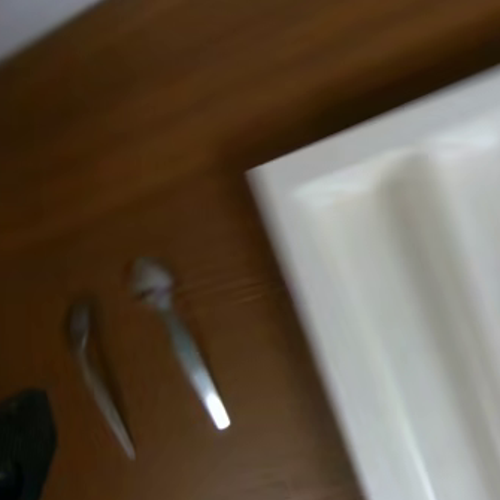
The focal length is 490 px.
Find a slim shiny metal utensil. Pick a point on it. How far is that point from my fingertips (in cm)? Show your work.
Where the fingertips would meet: at (281, 411), depth: about 9.5 cm
Slim shiny metal utensil: at (151, 275), depth: about 36.3 cm
Forward = object depth - fingertip depth = 36.3 - 9.5 = 26.8 cm
Right of the fingertips: about -10.0 cm
Down from the fingertips: about -0.7 cm
Total distance = sqrt(forward^2 + right^2 + down^2) = sqrt(26.8^2 + (-10.0)^2 + (-0.7)^2) = 28.6 cm
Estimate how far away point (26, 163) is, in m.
0.39
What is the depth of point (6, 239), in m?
0.40
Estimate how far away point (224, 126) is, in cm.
34.3
